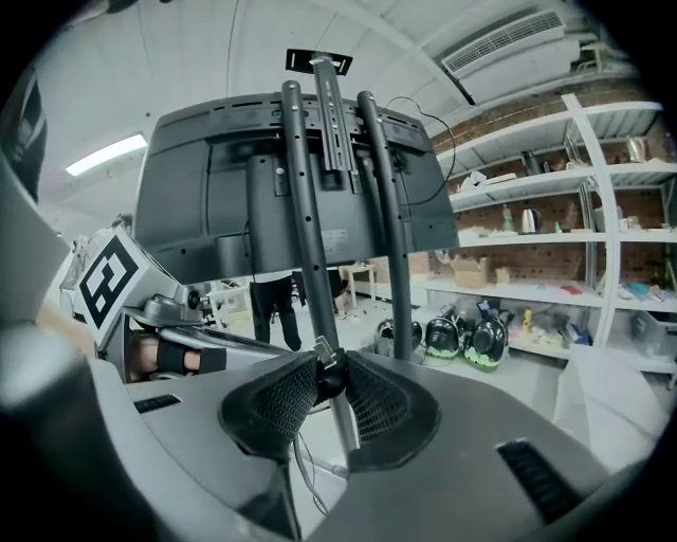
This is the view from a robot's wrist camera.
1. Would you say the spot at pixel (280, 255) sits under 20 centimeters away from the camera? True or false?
false
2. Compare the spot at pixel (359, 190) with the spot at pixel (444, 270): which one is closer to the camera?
spot at pixel (359, 190)
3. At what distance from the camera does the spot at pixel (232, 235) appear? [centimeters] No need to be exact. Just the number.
35
